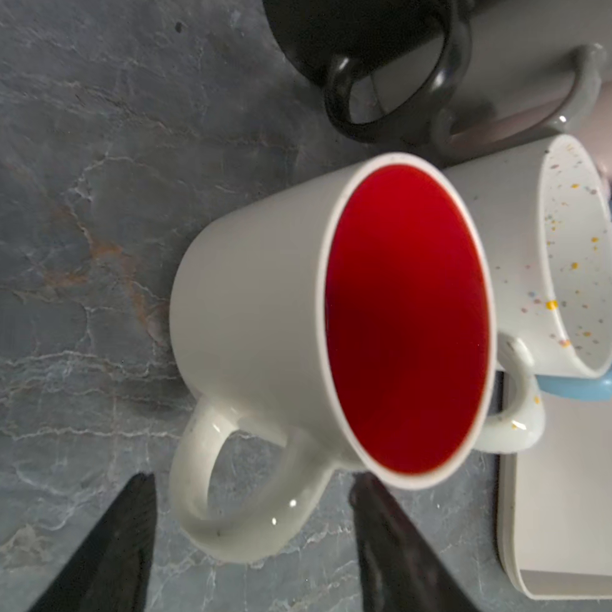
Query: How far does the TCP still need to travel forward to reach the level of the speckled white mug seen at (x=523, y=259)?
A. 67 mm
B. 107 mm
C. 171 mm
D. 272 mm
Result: A.
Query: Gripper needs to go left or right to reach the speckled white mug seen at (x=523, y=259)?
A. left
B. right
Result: B.
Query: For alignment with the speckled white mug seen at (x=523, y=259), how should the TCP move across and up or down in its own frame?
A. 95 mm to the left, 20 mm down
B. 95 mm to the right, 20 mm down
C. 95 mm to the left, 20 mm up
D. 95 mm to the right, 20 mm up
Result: D.
